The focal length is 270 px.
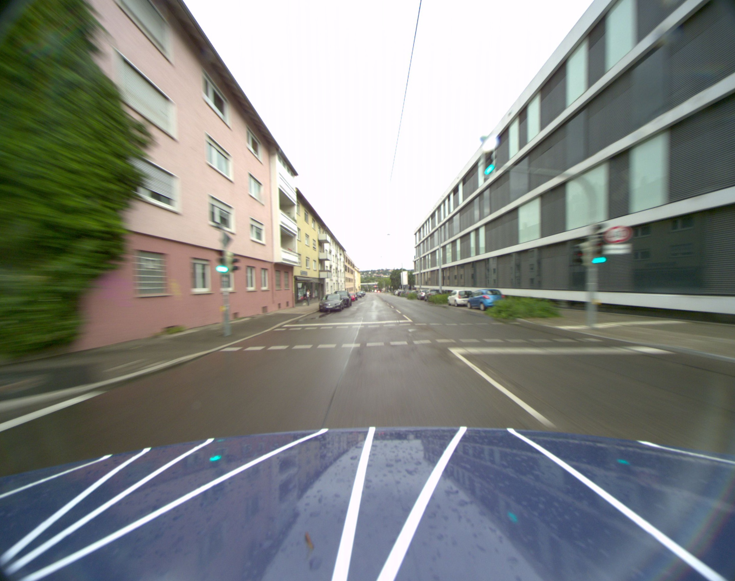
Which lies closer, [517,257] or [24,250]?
[24,250]

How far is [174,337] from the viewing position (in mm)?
9881

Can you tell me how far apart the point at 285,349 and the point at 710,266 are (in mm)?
14921

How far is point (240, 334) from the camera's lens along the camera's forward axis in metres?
11.1

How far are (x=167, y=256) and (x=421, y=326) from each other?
34.0 ft

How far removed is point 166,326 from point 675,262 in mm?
19523

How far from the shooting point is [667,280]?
35.1ft

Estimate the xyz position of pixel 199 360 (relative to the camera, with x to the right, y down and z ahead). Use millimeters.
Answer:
(-4346, 1802, 7066)

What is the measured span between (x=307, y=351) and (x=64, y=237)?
21.8 feet

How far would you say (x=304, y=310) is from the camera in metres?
23.2

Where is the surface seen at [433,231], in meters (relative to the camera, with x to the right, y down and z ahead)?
(12.67, -11.16, 51.11)

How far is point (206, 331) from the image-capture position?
11.2 m

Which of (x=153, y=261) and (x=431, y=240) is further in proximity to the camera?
(x=431, y=240)

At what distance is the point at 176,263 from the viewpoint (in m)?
10.5

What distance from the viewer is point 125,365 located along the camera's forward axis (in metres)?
6.41

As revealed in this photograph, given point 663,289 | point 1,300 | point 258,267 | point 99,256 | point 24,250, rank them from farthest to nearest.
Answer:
point 258,267 > point 663,289 > point 99,256 > point 24,250 > point 1,300

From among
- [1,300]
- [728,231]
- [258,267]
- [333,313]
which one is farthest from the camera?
[333,313]

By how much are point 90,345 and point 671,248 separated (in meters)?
20.0

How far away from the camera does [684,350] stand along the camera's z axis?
633cm

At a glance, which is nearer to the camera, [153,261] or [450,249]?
[153,261]

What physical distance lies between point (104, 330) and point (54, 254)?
226 centimetres

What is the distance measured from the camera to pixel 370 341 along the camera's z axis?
895 centimetres

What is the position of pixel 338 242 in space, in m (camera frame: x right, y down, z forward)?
(-6.29, -10.59, 60.27)
